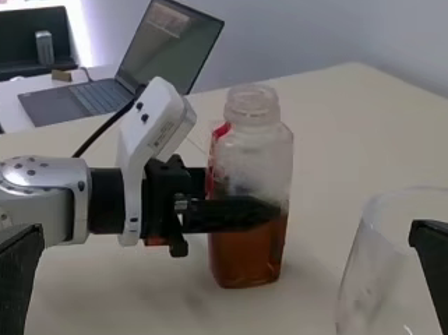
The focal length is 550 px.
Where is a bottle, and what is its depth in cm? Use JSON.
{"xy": [250, 164], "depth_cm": 37.0}
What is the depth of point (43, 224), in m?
0.35
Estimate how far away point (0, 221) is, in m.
0.34
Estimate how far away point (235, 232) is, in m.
0.39
